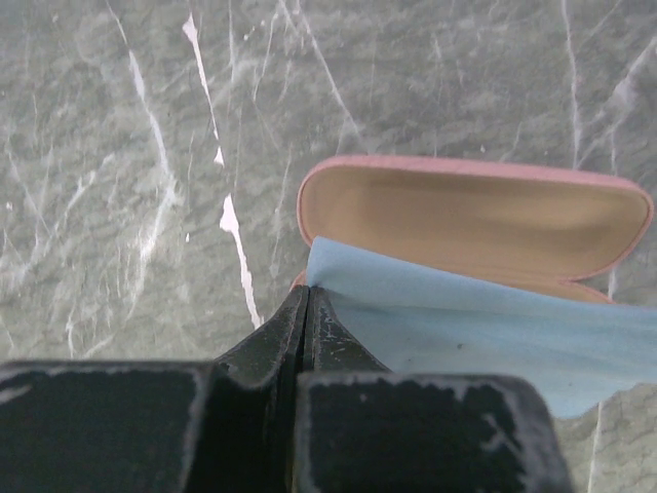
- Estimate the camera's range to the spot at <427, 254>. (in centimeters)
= 21.5
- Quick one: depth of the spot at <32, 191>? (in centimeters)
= 24.2
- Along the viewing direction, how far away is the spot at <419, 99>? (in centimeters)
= 23.1
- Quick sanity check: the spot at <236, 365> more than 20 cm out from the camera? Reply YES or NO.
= NO
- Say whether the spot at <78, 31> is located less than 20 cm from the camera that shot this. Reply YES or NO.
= NO
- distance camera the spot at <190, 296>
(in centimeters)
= 22.9
